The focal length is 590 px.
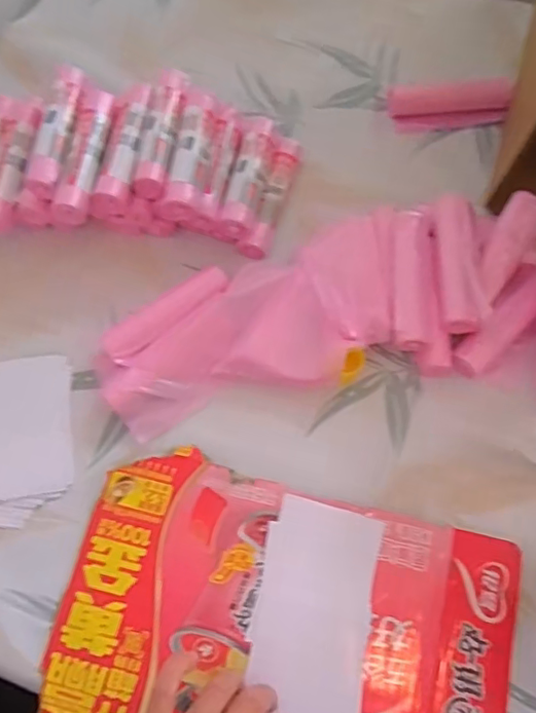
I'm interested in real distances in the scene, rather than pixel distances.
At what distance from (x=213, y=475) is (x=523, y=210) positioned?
335 mm

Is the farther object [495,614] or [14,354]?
[14,354]

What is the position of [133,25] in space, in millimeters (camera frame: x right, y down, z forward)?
(-140, -344, 611)

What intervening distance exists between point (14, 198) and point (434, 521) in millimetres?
428

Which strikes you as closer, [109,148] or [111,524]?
[111,524]

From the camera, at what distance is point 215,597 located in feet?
1.404

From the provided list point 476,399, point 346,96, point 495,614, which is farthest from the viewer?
point 346,96

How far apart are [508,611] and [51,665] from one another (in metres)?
0.327

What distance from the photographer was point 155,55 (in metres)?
0.593

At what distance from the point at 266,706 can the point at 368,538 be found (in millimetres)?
134

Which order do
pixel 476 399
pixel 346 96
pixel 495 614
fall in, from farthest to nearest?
1. pixel 346 96
2. pixel 476 399
3. pixel 495 614

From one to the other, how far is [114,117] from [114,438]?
0.884ft

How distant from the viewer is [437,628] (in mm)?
422

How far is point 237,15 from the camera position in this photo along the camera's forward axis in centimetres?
62.6

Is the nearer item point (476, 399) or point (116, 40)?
point (476, 399)

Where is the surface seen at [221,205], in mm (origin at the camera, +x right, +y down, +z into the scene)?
(-39, -128, 501)

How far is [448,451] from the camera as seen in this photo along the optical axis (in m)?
0.462

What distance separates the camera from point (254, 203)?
511 mm

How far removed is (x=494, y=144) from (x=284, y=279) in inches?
10.28

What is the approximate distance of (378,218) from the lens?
52.7 cm

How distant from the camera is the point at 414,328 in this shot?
47.3cm

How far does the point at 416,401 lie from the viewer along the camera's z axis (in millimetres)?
482

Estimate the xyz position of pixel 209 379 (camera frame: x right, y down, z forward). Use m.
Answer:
(-0.048, 0.019, 0.479)
